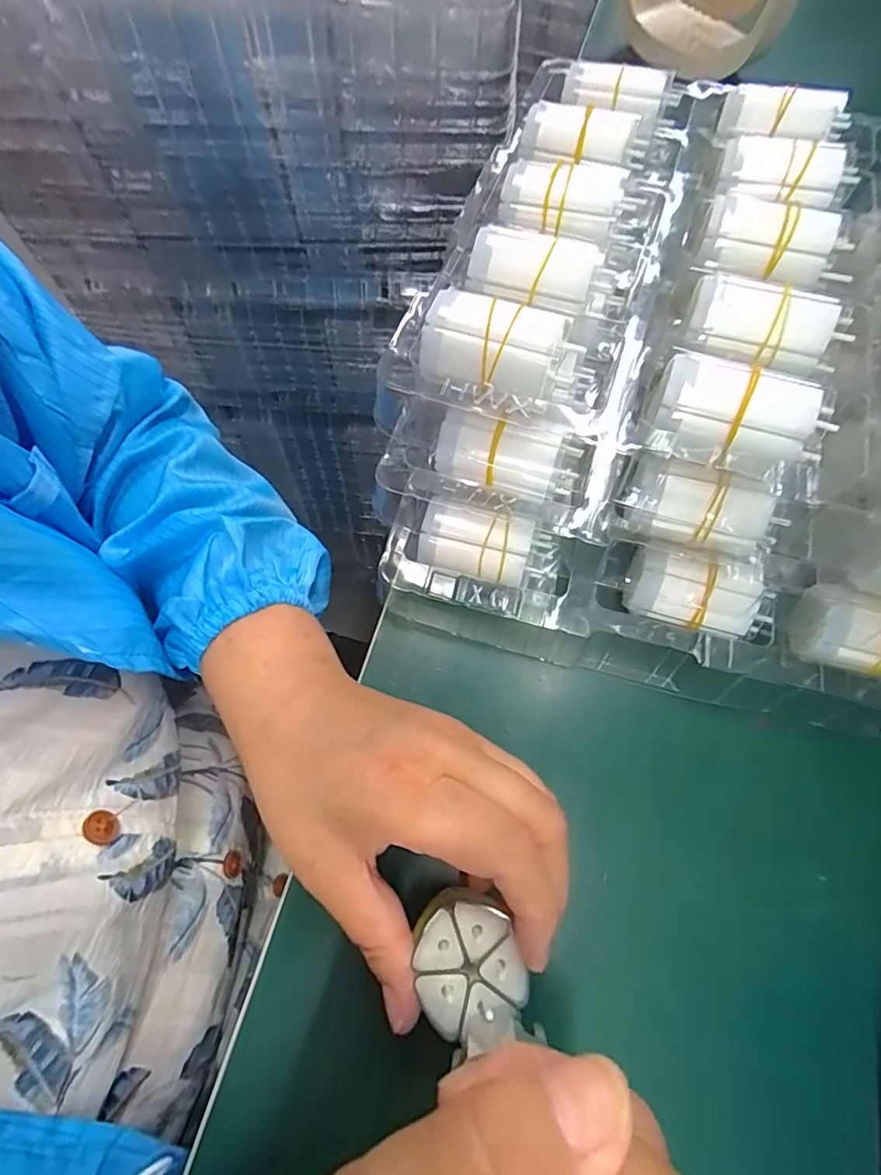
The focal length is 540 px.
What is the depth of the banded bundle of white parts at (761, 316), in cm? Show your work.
Edges: (688, 306), (834, 339)
True span: about 6.3 cm
Span in pixels = sqrt((834 - 688)^2 + (339 - 306)^2) = 150 px
Depth = focal length * true span / span in pixels = 540 * 6.3 / 150 = 22.7 cm
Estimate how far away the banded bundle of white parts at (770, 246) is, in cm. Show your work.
Edges: (706, 224), (833, 251)
True span: about 6.0 cm
Span in pixels = sqrt((833 - 706)^2 + (251 - 224)^2) = 130 px
Depth = focal length * true span / span in pixels = 540 * 6.0 / 130 = 24.9 cm
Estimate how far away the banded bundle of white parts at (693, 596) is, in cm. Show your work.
Edges: (625, 580), (760, 607)
True span: about 6.7 cm
Span in pixels = sqrt((760 - 625)^2 + (607 - 580)^2) = 138 px
Depth = focal length * true span / span in pixels = 540 * 6.7 / 138 = 26.2 cm
